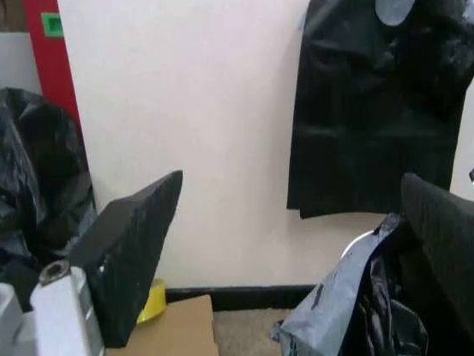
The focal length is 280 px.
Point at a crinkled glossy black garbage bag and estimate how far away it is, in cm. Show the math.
Location: (379, 101)
Edge pixels: (297, 88), (461, 112)
Apparent span = sqrt((461 - 297)**2 + (112 - 88)**2) = 166 px
Actual span ~ 31.9 cm
Distance from the camera = focal length * actual span / apparent span = 280 * 31.9 / 166 = 53.8 cm
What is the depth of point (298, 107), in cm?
51.4
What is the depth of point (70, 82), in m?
0.66
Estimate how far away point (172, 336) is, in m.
0.56
